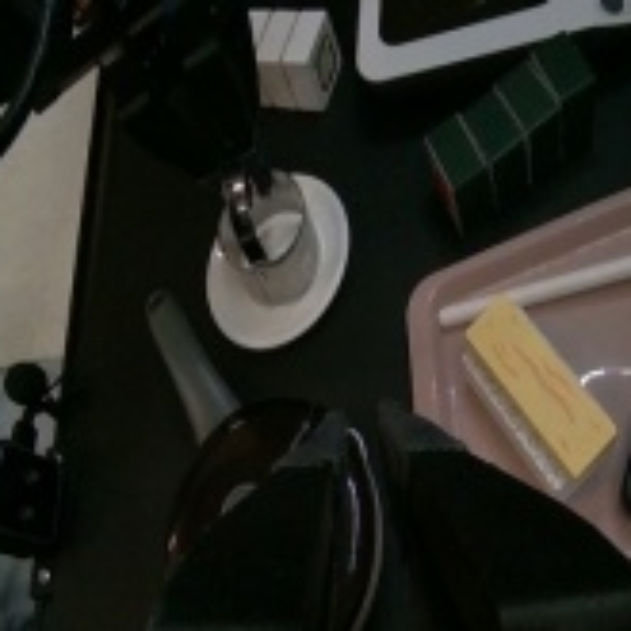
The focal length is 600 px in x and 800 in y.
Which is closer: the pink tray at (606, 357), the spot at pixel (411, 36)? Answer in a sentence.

When the pink tray at (606, 357) and the spot at pixel (411, 36) are compared by distance to the camera, the closer is the pink tray at (606, 357).

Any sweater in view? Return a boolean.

false

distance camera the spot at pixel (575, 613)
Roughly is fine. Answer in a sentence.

In this image, the depth of the spot at pixel (575, 613) is roughly 7 cm.

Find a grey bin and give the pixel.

This photo doesn't show any grey bin.

